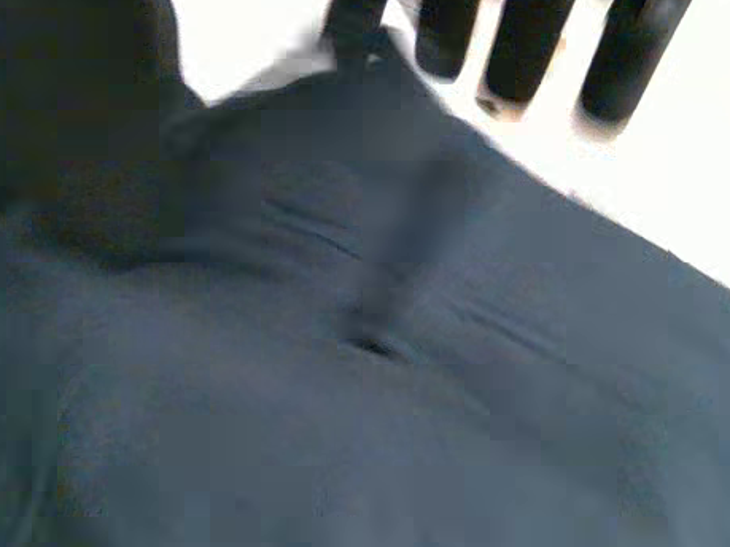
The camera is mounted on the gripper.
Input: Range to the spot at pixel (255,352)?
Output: 6.6 in.
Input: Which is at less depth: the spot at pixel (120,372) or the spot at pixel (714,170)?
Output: The spot at pixel (120,372).
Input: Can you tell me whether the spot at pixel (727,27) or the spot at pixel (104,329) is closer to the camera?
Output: The spot at pixel (104,329).
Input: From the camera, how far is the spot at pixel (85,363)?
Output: 6.3 in.
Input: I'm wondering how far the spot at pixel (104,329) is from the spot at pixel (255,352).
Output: 1.6 in.
